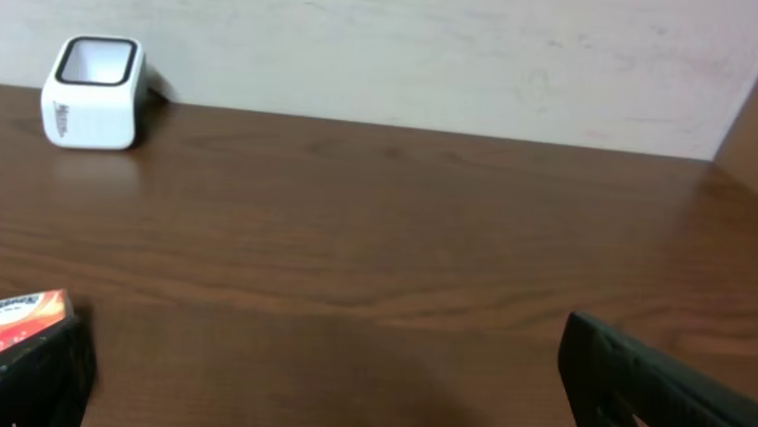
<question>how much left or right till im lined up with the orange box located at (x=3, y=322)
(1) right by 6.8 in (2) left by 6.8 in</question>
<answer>2</answer>
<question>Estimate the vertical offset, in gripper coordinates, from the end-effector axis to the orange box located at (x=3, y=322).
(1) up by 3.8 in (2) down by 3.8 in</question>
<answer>2</answer>
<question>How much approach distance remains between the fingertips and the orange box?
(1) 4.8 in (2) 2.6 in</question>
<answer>1</answer>
